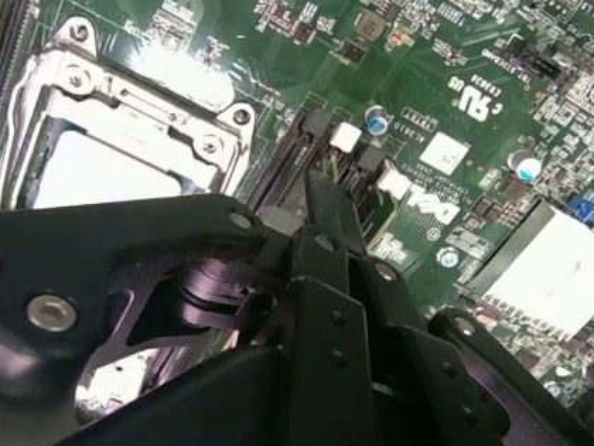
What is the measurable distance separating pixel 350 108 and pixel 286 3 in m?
0.038

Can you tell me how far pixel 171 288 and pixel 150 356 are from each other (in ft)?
0.445

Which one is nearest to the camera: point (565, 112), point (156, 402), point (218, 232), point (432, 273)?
point (156, 402)

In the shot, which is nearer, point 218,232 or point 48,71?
point 218,232

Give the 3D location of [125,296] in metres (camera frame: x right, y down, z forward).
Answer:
(-0.030, 0.013, 0.097)

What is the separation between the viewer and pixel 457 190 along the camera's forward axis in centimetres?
20.0

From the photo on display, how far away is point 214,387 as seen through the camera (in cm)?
7.8

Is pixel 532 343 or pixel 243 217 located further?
pixel 532 343

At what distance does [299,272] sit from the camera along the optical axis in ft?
0.367

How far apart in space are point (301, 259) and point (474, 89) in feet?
0.328

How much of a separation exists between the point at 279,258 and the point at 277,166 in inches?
2.82

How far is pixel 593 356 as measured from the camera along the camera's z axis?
24.0 cm

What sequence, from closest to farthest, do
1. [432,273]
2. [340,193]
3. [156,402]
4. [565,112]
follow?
[156,402], [340,193], [565,112], [432,273]

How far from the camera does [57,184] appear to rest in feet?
0.616

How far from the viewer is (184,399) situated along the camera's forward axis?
74 mm

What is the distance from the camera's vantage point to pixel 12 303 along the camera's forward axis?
0.229ft

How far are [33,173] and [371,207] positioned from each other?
11.5 centimetres

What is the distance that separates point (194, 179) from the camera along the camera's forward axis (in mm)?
189

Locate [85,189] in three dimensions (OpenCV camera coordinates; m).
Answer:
(-0.072, -0.012, 0.188)

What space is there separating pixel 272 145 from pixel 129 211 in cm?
9.4

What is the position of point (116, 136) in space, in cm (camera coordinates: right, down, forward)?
(-5.8, -2.8, 18.0)

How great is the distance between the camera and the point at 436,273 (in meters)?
0.217
